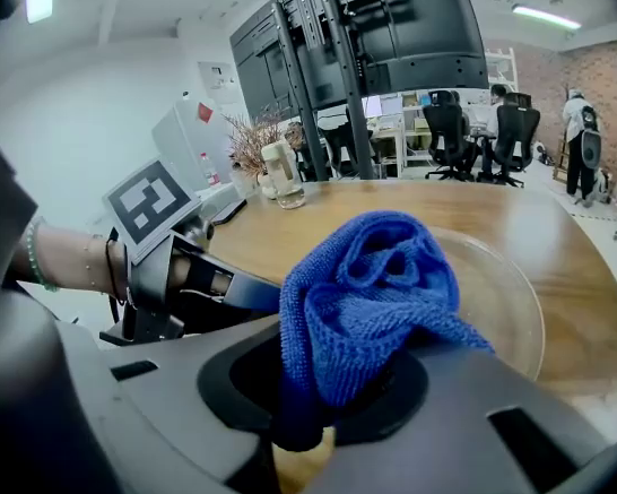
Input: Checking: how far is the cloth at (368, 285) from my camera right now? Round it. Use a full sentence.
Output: The range from the camera to the cloth at (368, 285) is 3 inches.
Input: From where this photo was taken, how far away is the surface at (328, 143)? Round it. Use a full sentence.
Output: From the look of it, the surface at (328, 143) is 70 inches from the camera.
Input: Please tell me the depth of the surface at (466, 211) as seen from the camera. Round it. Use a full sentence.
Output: From the lens, the surface at (466, 211) is about 9 inches away.
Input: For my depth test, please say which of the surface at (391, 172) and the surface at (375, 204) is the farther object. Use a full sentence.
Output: Between the surface at (391, 172) and the surface at (375, 204), the greater distance from the camera belongs to the surface at (391, 172).
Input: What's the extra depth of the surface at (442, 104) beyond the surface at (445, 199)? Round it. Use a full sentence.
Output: The camera's distance to the surface at (442, 104) is greater than its distance to the surface at (445, 199) by 33 inches.
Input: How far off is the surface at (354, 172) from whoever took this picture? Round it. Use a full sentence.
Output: The surface at (354, 172) has a depth from the camera of 72 inches.
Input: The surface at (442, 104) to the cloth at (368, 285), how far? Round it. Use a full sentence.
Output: The distance separating the surface at (442, 104) and the cloth at (368, 285) is roughly 88 inches.
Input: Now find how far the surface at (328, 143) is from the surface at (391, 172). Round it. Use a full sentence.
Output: distance from the surface at (391, 172) to the surface at (328, 143) is roughly 39 inches
